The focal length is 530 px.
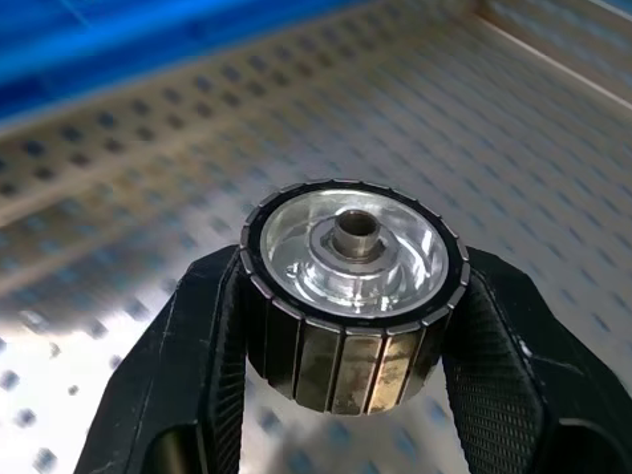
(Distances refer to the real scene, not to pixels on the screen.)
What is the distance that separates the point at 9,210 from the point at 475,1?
29.1 centimetres

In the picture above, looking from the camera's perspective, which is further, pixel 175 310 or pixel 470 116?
pixel 470 116

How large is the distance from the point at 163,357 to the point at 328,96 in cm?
21.7

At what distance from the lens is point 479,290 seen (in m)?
0.08

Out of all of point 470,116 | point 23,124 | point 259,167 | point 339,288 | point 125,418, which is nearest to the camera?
point 125,418

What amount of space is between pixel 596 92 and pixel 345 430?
0.787ft

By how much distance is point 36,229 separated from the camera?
19.2 cm

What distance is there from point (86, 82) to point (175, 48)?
0.04 metres

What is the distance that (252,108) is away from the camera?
24.8 cm

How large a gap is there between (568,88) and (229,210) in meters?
0.21

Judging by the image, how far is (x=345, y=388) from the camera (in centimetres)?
8.2

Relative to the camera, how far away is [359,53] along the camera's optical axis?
0.29 meters

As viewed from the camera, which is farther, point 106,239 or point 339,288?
point 106,239

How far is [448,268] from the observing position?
85 millimetres

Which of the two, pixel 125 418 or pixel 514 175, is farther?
pixel 514 175

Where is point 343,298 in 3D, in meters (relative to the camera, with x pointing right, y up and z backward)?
(0.004, -0.009, -0.079)

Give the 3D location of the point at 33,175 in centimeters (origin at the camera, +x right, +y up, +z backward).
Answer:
(-11.5, 2.5, -20.3)

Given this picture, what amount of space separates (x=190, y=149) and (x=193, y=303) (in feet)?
0.54

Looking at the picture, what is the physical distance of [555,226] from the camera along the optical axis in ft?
0.76

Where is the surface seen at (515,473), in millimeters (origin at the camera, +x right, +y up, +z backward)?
(24, -29, -67)

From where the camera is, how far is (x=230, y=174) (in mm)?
223

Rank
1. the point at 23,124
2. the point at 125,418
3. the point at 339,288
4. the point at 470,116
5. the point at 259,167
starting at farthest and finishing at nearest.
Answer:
the point at 470,116, the point at 259,167, the point at 23,124, the point at 339,288, the point at 125,418

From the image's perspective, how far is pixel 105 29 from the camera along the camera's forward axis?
0.631ft
